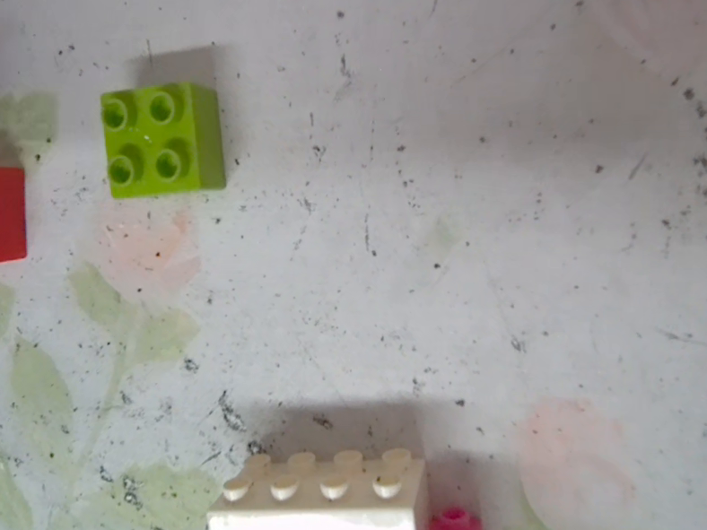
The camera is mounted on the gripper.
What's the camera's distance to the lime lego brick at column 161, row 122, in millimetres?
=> 182 mm
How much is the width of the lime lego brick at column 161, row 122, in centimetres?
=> 3.6 cm
